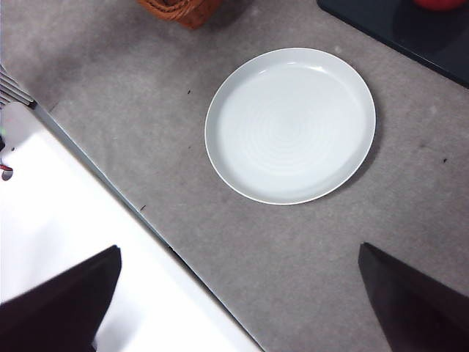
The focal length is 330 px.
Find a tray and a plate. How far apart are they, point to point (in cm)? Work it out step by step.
Tray: at (410, 33), depth ≈ 36.4 cm
Plate: at (291, 125), depth ≈ 37.4 cm
Offset across the image ≈ 16.3 cm
Depth offset = 37.4 - 36.4 = 1.0 cm
Total distance = sqrt(offset across the image^2 + depth offset^2) = sqrt(16.3^2 + 1.0^2) = 16.3 cm
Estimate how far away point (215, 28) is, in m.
0.447
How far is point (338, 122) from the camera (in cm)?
35.9
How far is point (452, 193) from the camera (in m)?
0.314
